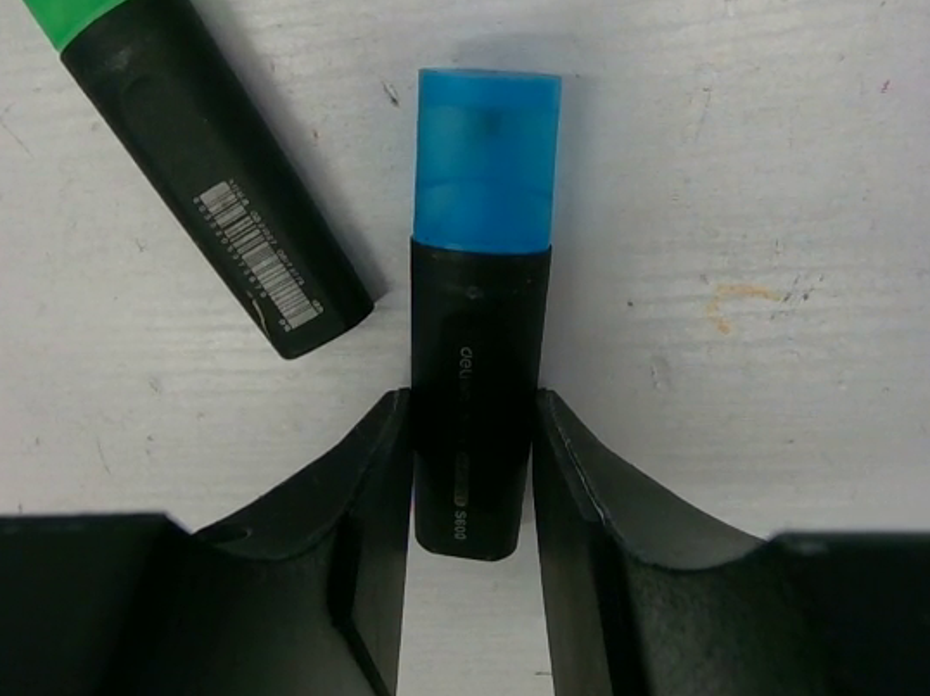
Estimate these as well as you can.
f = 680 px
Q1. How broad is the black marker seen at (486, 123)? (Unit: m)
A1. 0.026 metres.

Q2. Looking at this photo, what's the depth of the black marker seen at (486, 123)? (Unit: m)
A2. 0.115 metres.

